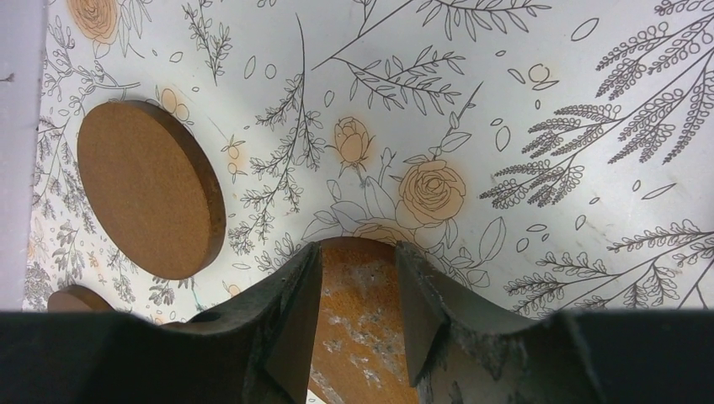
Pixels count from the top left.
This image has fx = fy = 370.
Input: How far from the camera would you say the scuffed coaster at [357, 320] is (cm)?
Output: 17.5 cm
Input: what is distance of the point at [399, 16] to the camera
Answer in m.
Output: 0.129 m
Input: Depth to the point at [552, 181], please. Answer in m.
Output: 0.128 m
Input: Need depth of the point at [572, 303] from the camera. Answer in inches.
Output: 5.5 in
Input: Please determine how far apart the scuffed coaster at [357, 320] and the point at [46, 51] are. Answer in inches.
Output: 10.2 in
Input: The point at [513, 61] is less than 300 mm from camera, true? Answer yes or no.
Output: yes
